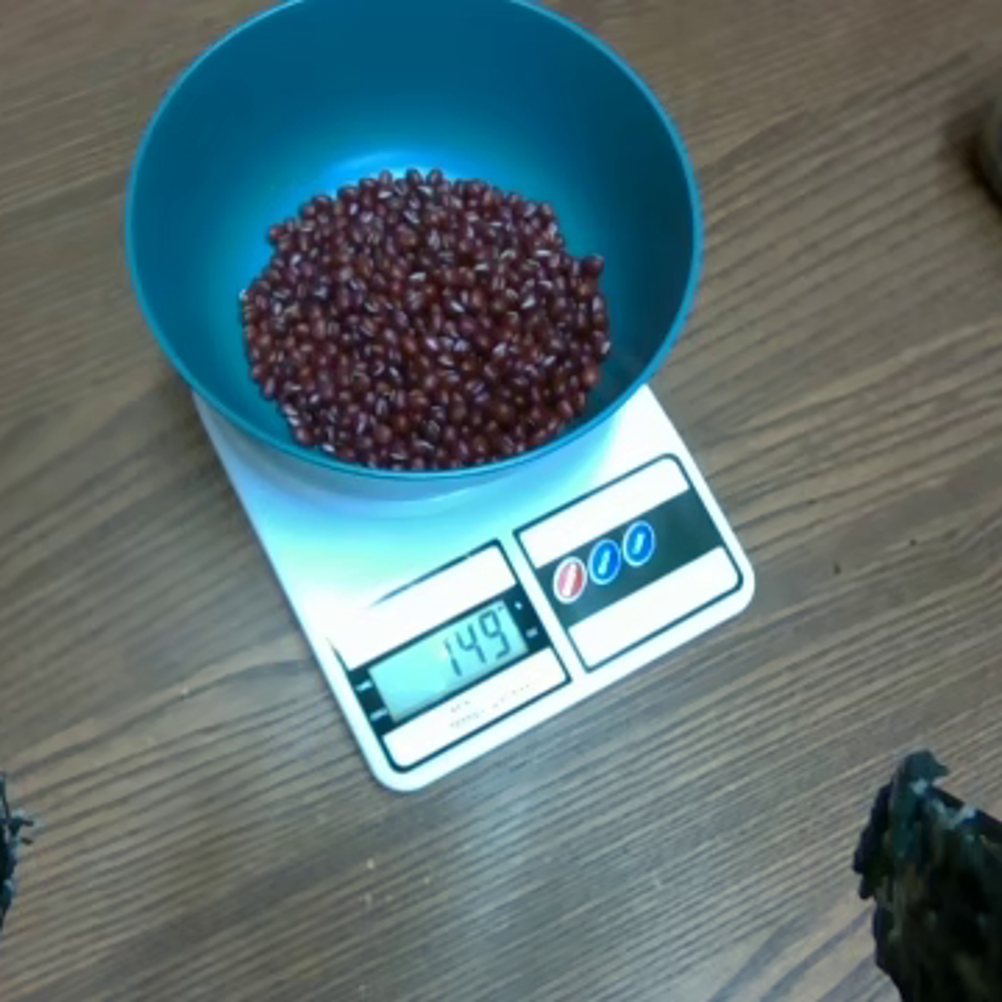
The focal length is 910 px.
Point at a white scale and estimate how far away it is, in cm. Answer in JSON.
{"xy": [488, 597], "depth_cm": 31.8}
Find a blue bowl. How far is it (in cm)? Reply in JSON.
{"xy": [352, 87], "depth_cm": 31.4}
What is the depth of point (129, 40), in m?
0.409
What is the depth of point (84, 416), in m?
0.353
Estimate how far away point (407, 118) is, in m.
0.329
